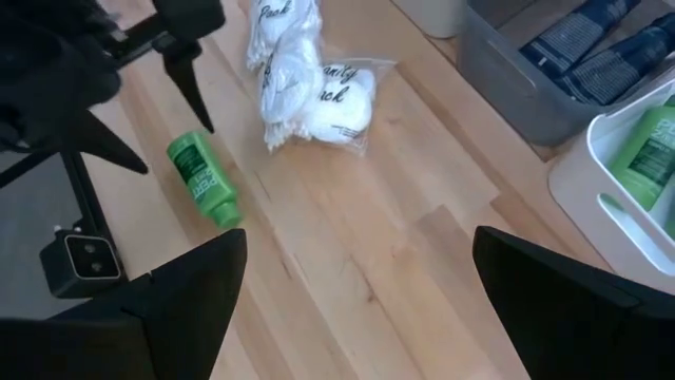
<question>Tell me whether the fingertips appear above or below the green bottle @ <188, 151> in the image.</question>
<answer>below</answer>
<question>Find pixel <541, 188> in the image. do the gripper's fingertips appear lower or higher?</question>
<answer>lower</answer>
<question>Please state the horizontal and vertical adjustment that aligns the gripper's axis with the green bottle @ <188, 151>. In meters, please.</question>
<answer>0.145 m to the left; 0.022 m down</answer>
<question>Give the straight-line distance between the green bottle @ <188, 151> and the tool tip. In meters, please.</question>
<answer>0.255 m</answer>
